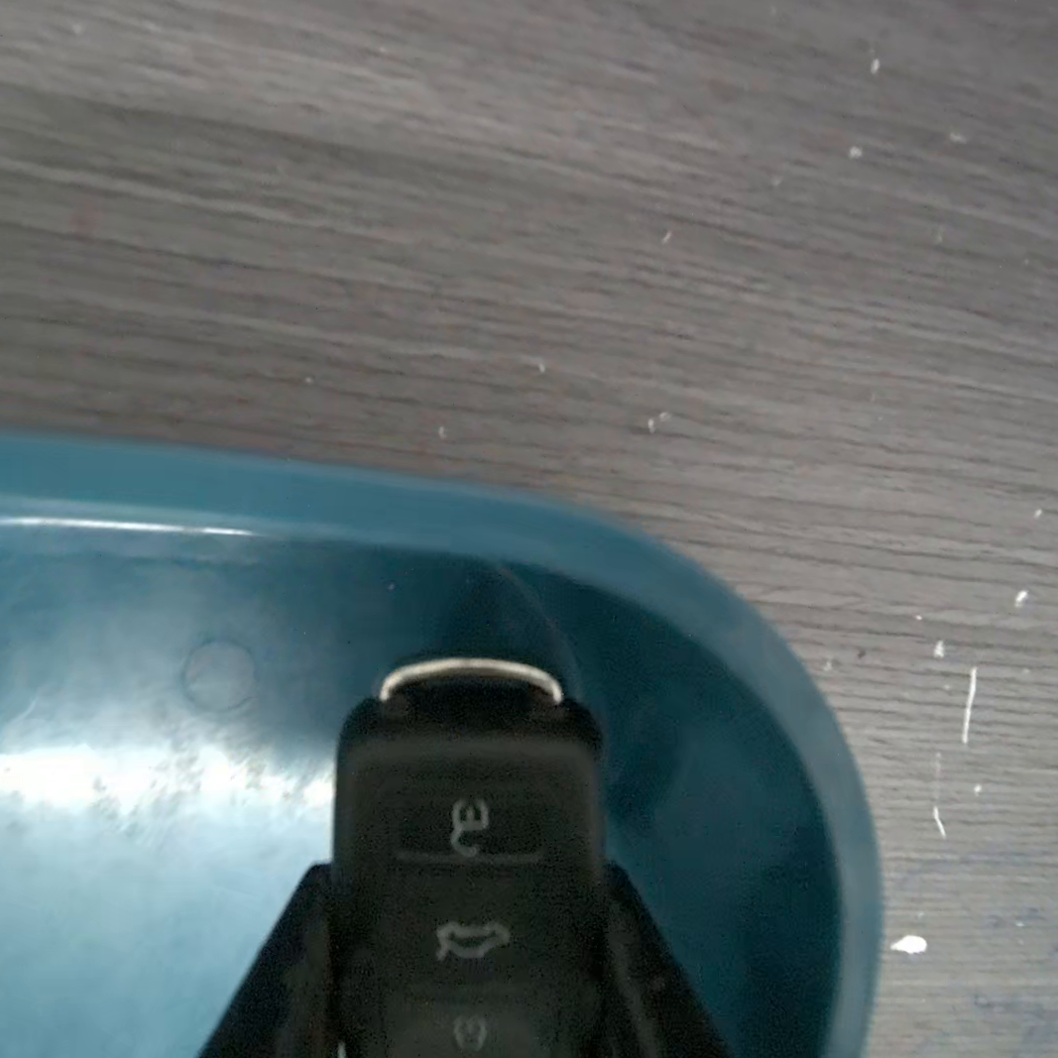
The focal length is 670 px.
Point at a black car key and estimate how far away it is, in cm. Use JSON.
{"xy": [470, 828], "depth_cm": 7.3}
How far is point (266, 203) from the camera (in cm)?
10.7
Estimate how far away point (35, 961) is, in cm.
11.5
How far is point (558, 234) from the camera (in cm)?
11.5
